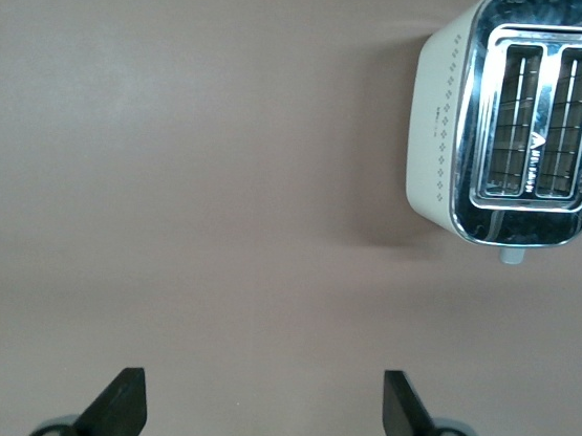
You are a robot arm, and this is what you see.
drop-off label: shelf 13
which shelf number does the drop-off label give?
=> it says shelf 13.
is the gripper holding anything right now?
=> no, there's nothing between its fingers.
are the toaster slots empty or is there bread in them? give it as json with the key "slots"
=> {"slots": "empty"}
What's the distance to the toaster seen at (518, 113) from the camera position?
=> 39.9 cm
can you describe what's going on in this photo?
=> a white toaster with a shiny chrome top sits at the upper right on a plain, pale surface, partly cut off by the edge of the photo. two dark gripper fingers poke in from the bottom, and the space between them and the toaster is bare.
